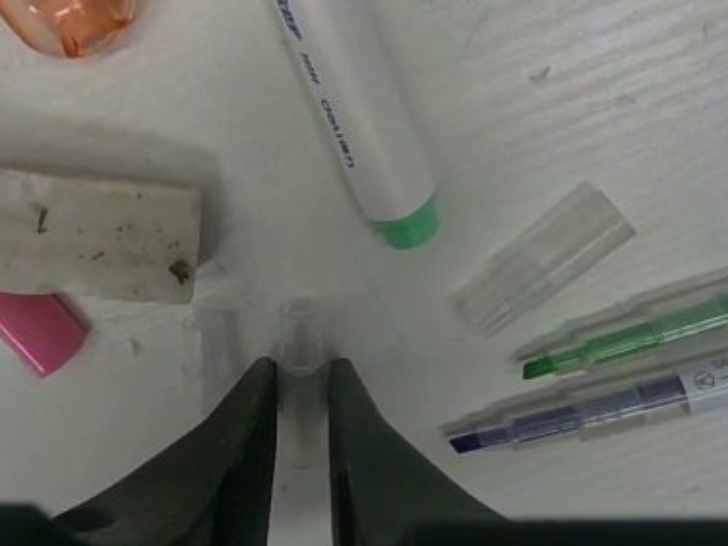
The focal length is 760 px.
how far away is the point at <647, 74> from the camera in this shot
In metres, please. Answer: I'd estimate 0.129 metres.
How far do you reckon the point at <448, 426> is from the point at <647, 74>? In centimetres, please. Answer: Roughly 7.6 centimetres in a straight line.
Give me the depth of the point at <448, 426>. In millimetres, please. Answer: 155 millimetres or so.
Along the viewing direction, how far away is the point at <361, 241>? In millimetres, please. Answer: Maybe 140 millimetres.
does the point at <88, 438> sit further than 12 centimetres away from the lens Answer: Yes
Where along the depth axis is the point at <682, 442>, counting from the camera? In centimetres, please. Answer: 15.7 centimetres from the camera.
